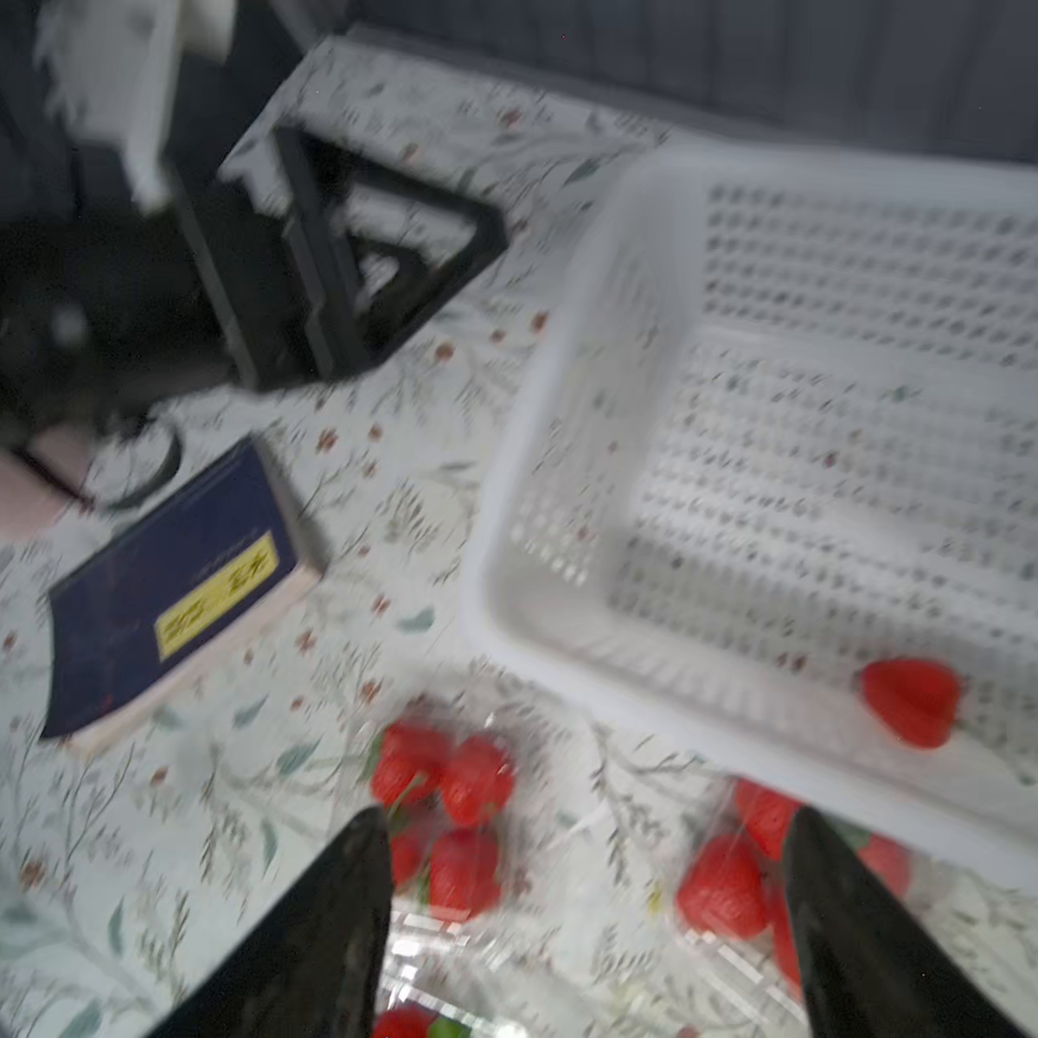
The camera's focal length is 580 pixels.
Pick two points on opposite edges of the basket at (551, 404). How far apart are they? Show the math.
Actual size ~ 26.0 cm
Opposite edges: (949, 862), (1019, 169)
Apparent size = sqrt((1019 - 949)**2 + (862 - 169)**2) = 697 px
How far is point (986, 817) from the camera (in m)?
0.194
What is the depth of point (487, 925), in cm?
30.3
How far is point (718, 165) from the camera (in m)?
0.287
